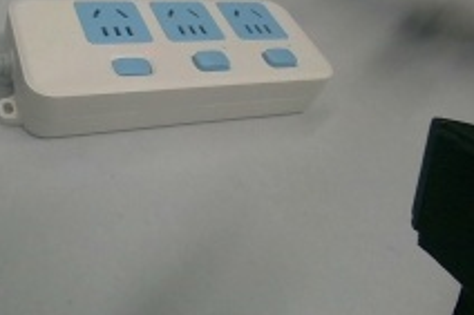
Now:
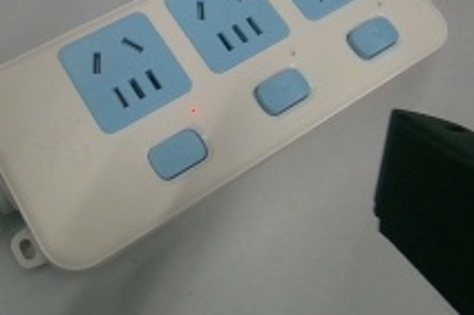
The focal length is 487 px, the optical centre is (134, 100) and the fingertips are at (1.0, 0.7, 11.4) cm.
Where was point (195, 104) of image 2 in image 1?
[151, 49]
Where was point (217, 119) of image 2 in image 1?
[164, 60]
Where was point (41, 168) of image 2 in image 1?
[41, 44]
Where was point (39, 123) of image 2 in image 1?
[48, 26]
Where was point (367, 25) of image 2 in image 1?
[278, 51]
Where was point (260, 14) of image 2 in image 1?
[208, 26]
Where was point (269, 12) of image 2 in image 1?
[214, 27]
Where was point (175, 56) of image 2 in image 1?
[147, 26]
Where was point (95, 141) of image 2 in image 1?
[80, 44]
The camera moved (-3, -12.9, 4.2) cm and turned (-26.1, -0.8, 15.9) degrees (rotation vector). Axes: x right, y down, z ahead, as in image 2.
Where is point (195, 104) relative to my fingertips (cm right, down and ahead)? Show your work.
Same point in image 1: (151, 49)
Lens distortion: small
Corrected for the turn = (151, 49) rotated by (26.1, 0.8, -15.9) degrees = (109, -207)
Shift in y = -207 - 104 = -311 px
Pixels from centre = -207 - 100 = -307 px
Depth = (focal length * move down - pixels from centre * move ahead) / shift = (487 * (-12.9) - (-307) * 4.2) / (-311) = (-6282.3 - (-1289.4)) / (-311) = -4992.9 / (-311) = 16.1 cm
Right of the camera = (x - centre x) * depth / focal length = (195 - 134) * 16.1 / 487 = 2.0 cm
Down from the camera = (y - centre y) * depth / focal length = (104 - 100) * 16.1 / 487 = 0.1 cm
From the fingertips = (right, down, depth) - fingertips = (2.0, 0.1, 16.1) - (1.0, 0.7, 11.4) = (1.0, -0.6, 4.7) cm
Between the fingers? no
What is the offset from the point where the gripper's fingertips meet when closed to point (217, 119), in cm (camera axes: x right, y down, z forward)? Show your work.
Same point in image 1: (164, 60)
Lens distortion: small
Corrected for the turn = (164, 60) rotated by (26.1, 0.8, -15.9) degrees = (128, -197)
Shift in y = -197 - 119 = -316 px
Pixels from centre = -197 - 100 = -297 px
Depth = (focal length * move down - pixels from centre * move ahead) / shift = (487 * (-12.9) - (-297) * 4.2) / (-316) = (-6282.3 - (-1247.4)) / (-316) = -5034.9 / (-316) = 15.9 cm
Right of the camera = (x - centre x) * depth / focal length = (217 - 134) * 15.9 / 487 = 2.7 cm
Down from the camera = (y - centre y) * depth / focal length = (119 - 100) * 15.9 / 487 = 0.6 cm
From the fingertips = (right, down, depth) - fingertips = (2.7, 0.6, 15.9) - (1.0, 0.7, 11.4) = (1.7, -0.1, 4.5) cm
Between the fingers? no
